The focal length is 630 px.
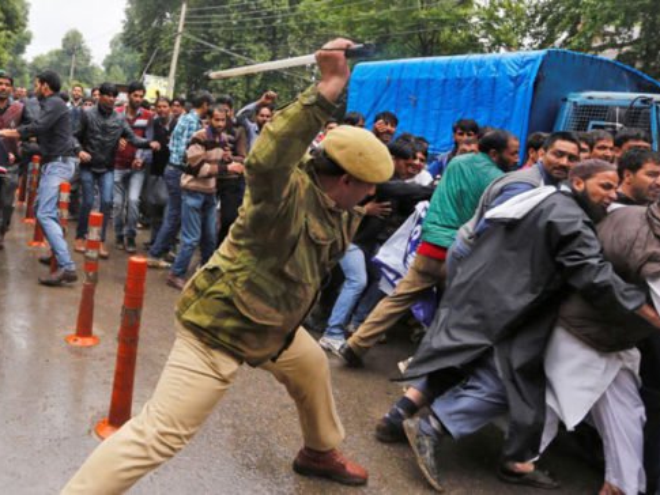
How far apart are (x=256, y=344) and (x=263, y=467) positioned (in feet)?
3.54

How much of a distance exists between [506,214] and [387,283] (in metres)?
2.08

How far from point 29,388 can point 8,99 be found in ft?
18.8

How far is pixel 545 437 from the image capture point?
10.6 feet

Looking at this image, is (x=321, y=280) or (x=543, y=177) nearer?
(x=321, y=280)

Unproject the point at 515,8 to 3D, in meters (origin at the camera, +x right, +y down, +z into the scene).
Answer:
(5.82, -7.51, 19.61)

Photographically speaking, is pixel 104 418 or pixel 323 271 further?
pixel 104 418

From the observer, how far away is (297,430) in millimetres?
3780

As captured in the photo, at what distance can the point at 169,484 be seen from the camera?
3.06m

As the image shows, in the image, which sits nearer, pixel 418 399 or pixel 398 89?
pixel 418 399

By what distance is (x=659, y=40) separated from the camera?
37.9ft

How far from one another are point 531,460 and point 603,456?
675 millimetres

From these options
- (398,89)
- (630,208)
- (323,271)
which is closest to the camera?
(323,271)

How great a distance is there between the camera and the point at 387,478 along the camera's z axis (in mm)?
3323

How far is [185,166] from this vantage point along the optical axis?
6634 millimetres

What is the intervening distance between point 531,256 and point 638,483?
50.8 inches

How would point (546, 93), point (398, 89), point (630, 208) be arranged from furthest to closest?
1. point (398, 89)
2. point (546, 93)
3. point (630, 208)

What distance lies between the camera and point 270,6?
34434 millimetres

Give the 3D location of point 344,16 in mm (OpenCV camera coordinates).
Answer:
(610, -9250, 25292)

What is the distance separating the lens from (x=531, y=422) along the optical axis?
3.12m

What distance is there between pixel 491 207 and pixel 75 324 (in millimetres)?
3507

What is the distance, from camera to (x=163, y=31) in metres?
39.3

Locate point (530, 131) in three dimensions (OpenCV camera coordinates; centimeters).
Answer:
(225, -131, 701)
